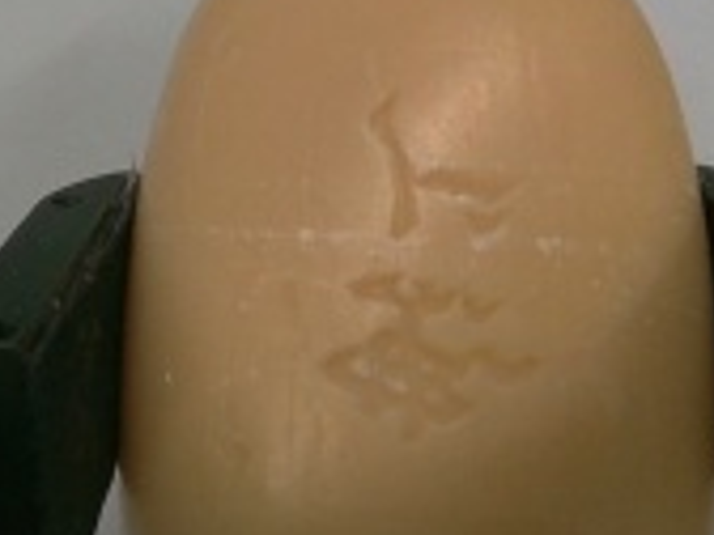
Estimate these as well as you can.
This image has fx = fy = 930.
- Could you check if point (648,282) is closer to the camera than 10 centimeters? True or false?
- true
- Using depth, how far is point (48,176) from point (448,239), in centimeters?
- 9.9 centimeters
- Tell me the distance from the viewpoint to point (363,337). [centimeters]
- 7.4 centimeters
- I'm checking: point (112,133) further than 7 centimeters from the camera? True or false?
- true
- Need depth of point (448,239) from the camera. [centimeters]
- 7.6 centimeters
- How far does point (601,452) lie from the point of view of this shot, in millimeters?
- 75 millimeters
